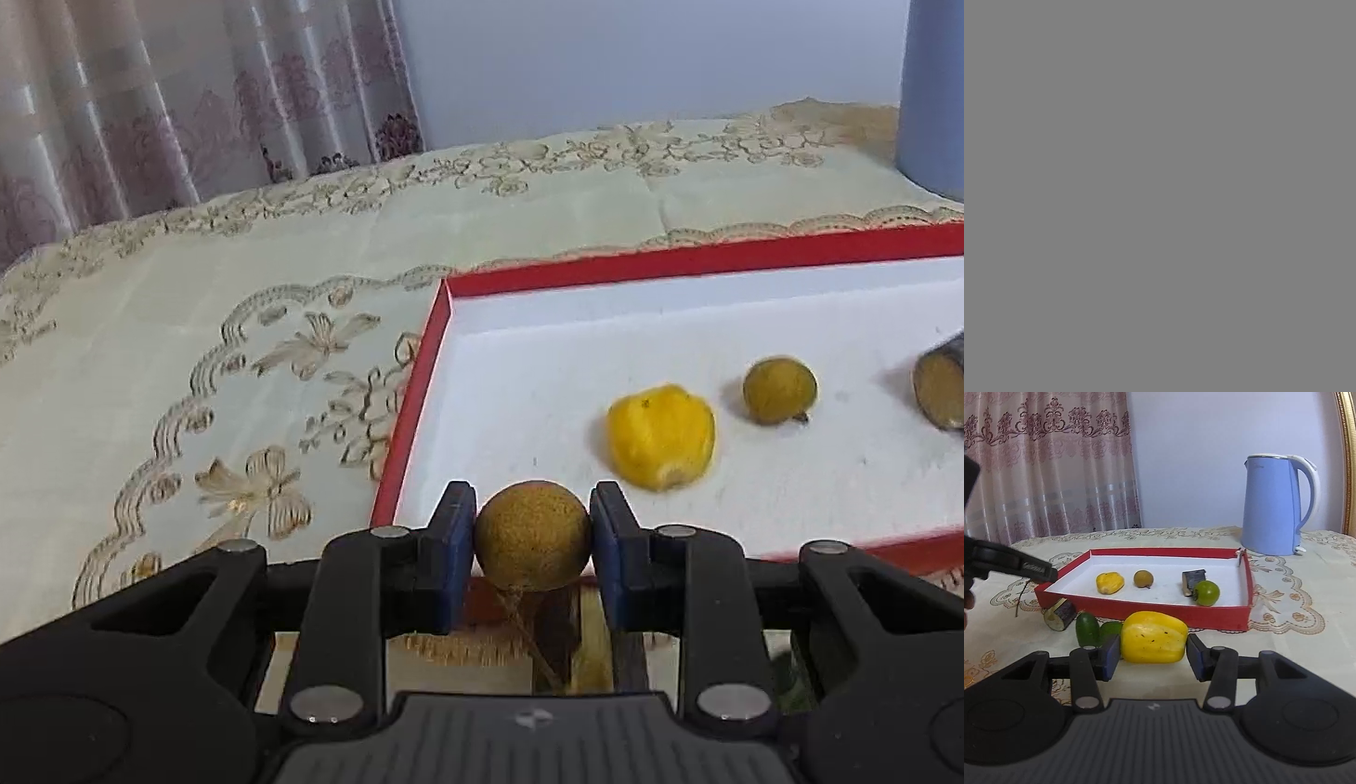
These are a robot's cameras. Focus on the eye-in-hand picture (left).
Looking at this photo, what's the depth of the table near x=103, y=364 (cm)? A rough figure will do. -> Around 43 cm.
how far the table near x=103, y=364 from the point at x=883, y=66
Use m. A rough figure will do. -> That's roughly 1.22 m.
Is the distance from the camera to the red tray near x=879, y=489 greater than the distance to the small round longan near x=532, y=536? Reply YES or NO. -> YES.
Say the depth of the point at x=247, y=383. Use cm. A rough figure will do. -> 38 cm or so.
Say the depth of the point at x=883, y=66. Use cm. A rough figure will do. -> About 96 cm.
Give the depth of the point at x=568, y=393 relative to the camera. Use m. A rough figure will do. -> The depth is 0.32 m.
